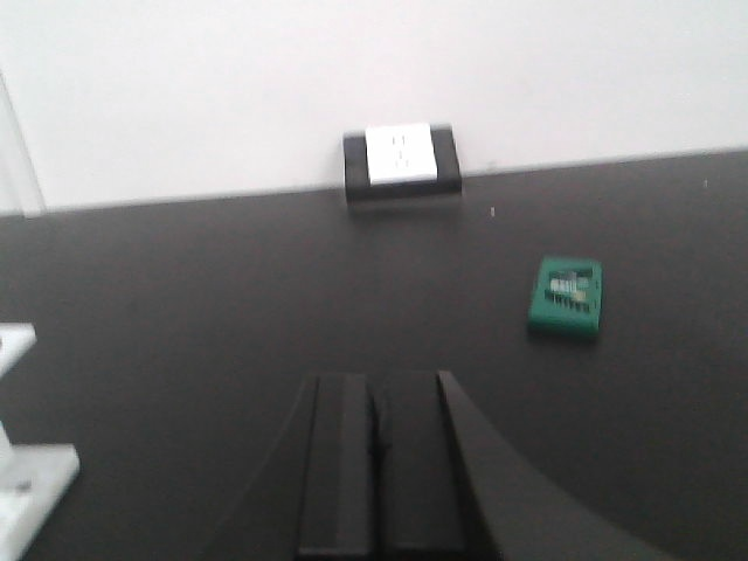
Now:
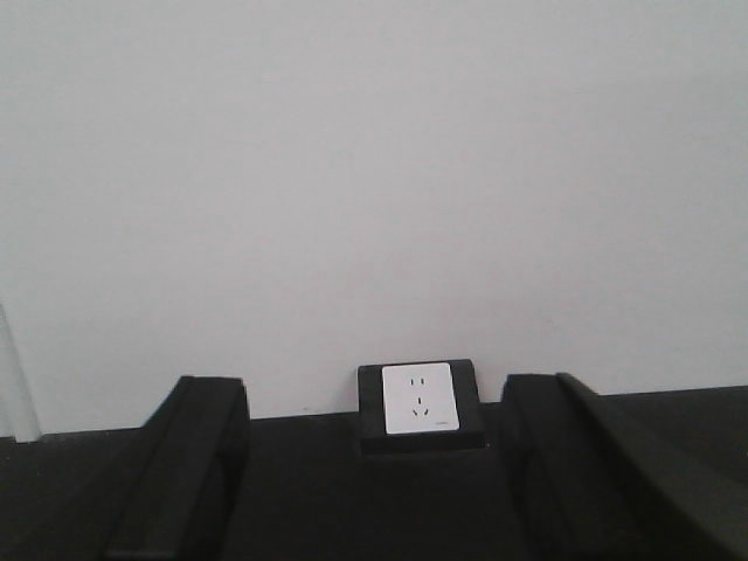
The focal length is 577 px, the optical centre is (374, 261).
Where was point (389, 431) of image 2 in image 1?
[372, 181]
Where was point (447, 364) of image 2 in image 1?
[427, 124]
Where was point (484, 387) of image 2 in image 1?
[463, 156]
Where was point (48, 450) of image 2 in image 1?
[55, 218]
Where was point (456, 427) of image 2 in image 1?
[434, 176]
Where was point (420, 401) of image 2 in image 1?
[401, 155]
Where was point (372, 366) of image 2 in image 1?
[356, 133]
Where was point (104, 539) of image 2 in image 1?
on the gripper
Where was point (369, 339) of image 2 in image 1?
[353, 107]
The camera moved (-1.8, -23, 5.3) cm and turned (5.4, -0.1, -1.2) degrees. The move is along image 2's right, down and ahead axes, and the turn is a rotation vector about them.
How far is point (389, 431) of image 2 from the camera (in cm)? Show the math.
In image 1: (372, 181)
Lens distortion: small
Corrected for the turn = (372, 181) rotated by (-5.4, 0.1, 1.2) degrees = (374, 236)
Parallax in y = 236 − 431 = -195 px
Pixels from centre = 236 − 261 = -25 px
Depth = (focal length × move down − pixels from centre × move ahead) / parallax = (577 × (-23) − (-25) × 5.3) / (-195) = (-13271 − (-132.5)) / (-195) = -13138.5 / (-195) = 67.4 cm
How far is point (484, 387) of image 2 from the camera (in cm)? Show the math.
In image 1: (463, 156)
Lens distortion: small
Corrected for the turn = (463, 156) rotated by (-5.4, 0.1, 1.2) degrees = (465, 213)
Parallax in y = 213 − 387 = -174 px
Pixels from centre = 213 − 261 = -48 px
Depth = (focal length × move down − pixels from centre × move ahead) / parallax = (577 × (-23) − (-48) × 5.3) / (-174) = (-13271 − (-254.4)) / (-174) = -13016.6 / (-174) = 74.8 cm
